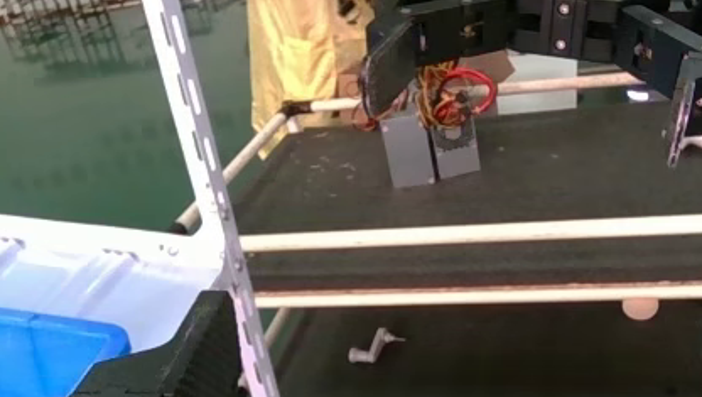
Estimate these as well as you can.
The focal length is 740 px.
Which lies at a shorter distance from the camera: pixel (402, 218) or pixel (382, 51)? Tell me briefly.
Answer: That's pixel (382, 51).
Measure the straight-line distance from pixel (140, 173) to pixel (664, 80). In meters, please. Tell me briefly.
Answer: Roughly 3.71 m.
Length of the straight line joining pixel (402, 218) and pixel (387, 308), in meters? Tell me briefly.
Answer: Looks like 0.45 m.
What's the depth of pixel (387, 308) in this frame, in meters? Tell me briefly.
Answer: That's 1.75 m.
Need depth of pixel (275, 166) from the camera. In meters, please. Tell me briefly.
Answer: Its depth is about 1.72 m.
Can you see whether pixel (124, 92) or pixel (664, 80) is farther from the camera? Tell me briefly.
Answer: The farther one is pixel (124, 92).
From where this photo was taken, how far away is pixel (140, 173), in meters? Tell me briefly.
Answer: Roughly 3.80 m from the viewpoint.
